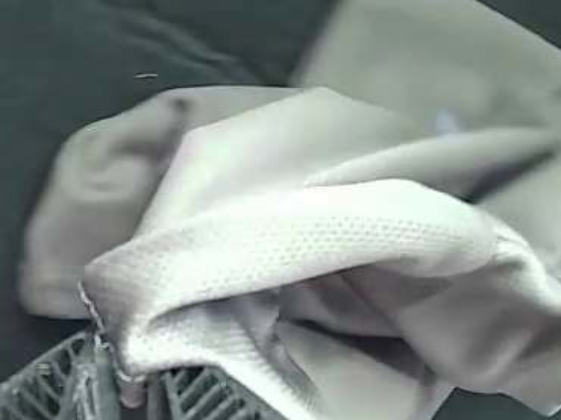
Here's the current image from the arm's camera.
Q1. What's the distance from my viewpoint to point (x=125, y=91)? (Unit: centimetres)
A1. Approximately 26.0 cm.

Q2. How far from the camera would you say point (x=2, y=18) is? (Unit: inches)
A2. Point (x=2, y=18) sits about 10.1 in away.

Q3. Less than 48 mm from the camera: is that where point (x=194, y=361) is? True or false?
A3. false

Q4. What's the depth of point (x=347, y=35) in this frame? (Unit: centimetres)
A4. About 25.8 cm from the camera.

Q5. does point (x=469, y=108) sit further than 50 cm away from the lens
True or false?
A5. false

